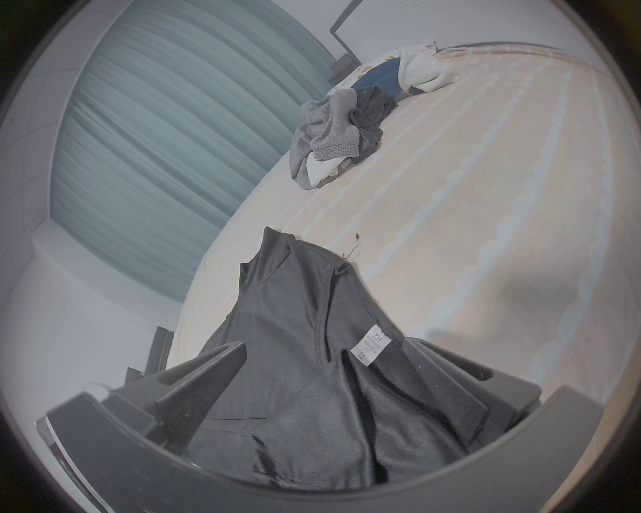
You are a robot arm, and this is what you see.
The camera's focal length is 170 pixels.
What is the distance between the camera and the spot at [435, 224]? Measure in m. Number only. 0.143
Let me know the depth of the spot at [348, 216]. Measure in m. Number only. 0.240
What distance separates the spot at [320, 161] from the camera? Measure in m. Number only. 0.316
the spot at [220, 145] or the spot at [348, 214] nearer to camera spot at [348, 214]
